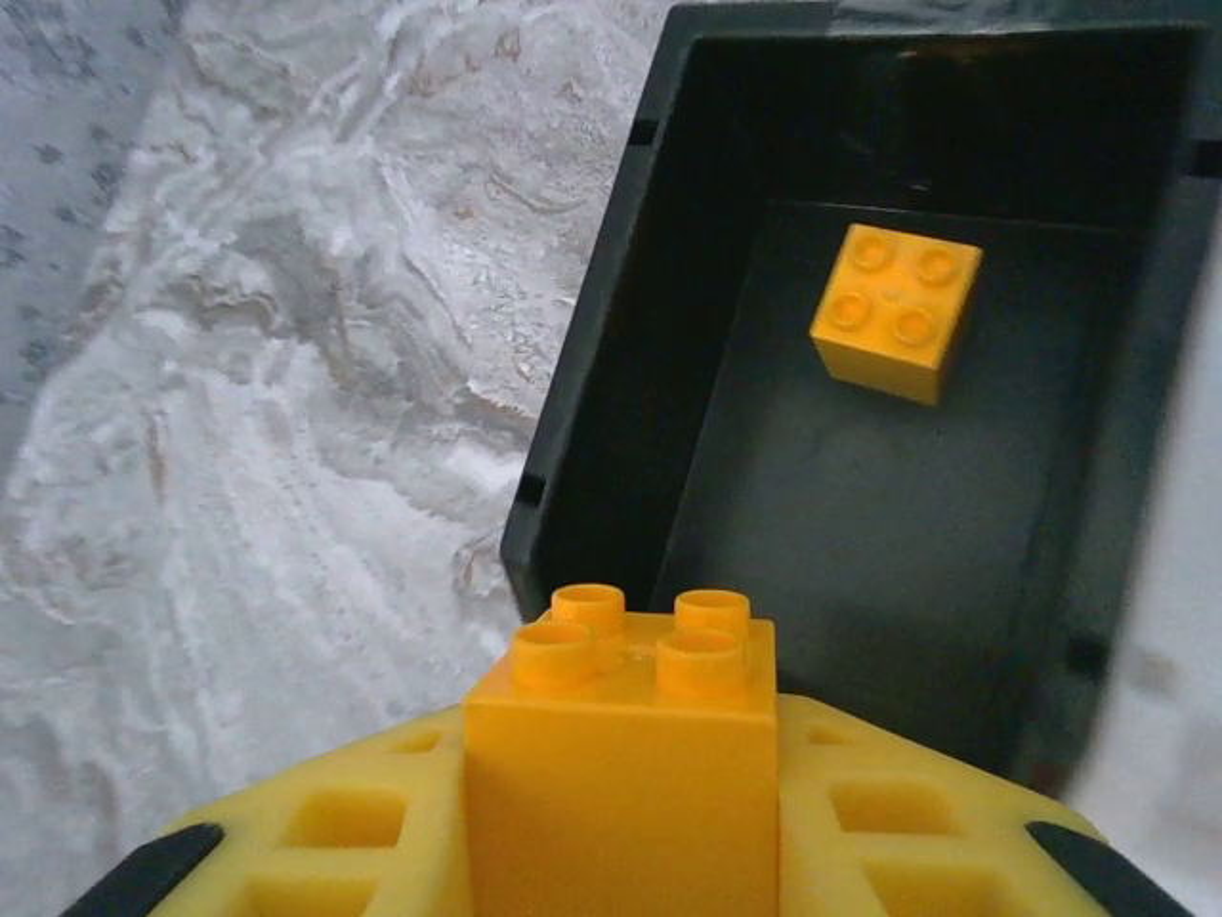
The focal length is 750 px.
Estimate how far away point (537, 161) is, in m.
0.291
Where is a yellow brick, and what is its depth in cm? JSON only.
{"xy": [892, 304], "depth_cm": 18.4}
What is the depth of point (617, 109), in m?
0.279
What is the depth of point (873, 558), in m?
0.210
